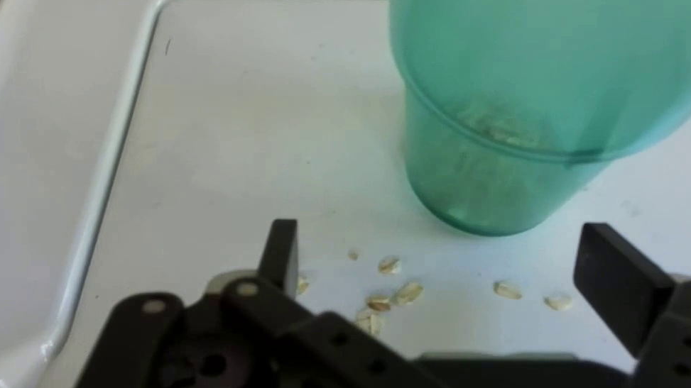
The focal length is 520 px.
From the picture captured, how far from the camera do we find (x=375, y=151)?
217 millimetres

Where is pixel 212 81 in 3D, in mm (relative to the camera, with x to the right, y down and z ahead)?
(-61, -52, 238)

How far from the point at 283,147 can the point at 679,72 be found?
0.151 metres

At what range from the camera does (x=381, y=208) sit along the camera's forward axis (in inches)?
8.16

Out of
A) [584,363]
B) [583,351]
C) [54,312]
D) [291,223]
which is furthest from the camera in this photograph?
[54,312]

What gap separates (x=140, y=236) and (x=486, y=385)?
0.163 metres

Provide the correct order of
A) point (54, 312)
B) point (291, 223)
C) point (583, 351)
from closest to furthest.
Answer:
point (291, 223) → point (583, 351) → point (54, 312)

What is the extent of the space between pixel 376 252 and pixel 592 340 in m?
0.081

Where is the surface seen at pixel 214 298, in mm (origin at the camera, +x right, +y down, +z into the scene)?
(-29, 23, 116)

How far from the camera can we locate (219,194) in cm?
21.5

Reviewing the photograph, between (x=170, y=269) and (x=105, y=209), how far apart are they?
0.044 m

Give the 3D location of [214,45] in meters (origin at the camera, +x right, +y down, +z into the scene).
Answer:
(-0.063, -0.071, 0.246)

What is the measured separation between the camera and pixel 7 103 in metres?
0.240

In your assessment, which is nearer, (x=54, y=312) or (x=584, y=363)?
(x=584, y=363)

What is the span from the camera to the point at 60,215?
0.714 ft

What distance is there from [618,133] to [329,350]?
0.084 meters

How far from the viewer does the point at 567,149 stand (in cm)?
12.8

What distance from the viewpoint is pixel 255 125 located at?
22.7 centimetres

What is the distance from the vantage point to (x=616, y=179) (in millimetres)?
207

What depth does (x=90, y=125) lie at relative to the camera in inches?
9.20

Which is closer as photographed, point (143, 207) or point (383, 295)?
point (383, 295)

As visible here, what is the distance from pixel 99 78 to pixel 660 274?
236mm

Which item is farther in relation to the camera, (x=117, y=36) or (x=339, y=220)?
(x=117, y=36)
